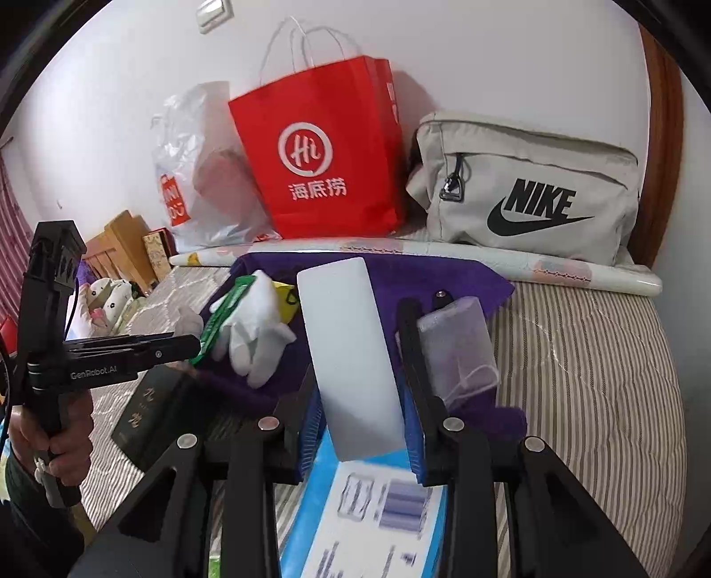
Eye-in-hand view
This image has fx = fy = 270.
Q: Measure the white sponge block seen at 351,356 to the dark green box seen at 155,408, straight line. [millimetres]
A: 218mm
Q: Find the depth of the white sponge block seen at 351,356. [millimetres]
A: 108mm
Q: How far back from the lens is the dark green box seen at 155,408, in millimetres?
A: 187mm
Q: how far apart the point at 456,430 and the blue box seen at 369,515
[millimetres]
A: 98mm
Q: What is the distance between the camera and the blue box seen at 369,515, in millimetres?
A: 119mm
